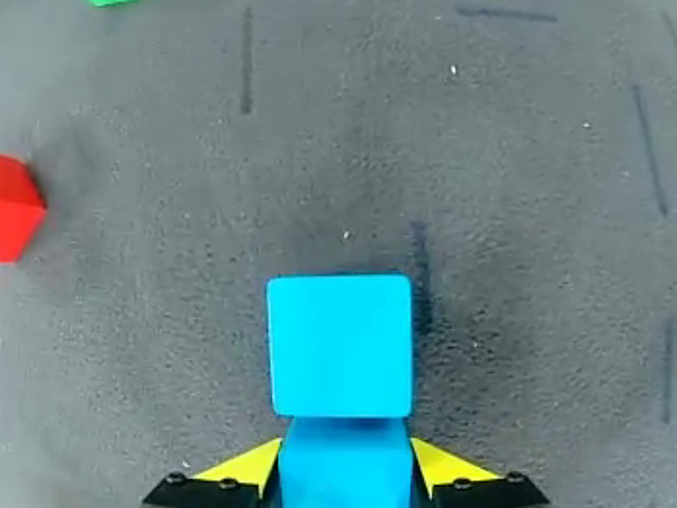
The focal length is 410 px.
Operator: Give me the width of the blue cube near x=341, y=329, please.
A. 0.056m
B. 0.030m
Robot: B
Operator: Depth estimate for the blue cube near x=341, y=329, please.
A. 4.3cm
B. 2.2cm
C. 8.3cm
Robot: C
